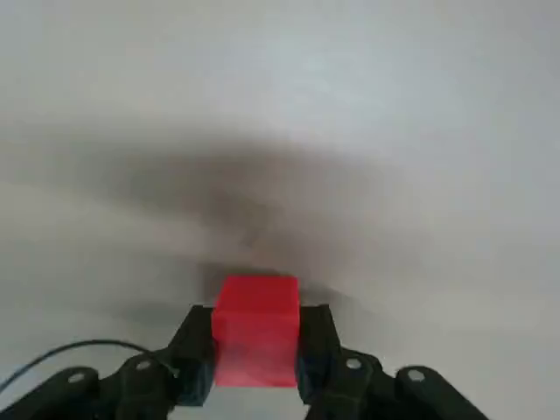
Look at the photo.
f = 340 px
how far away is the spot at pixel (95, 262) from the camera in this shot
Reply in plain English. It's about 16.9 cm away.
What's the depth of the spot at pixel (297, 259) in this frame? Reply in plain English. Somewhere near 17.0 cm.
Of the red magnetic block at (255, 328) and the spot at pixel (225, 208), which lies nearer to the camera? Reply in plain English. Looks like the red magnetic block at (255, 328).
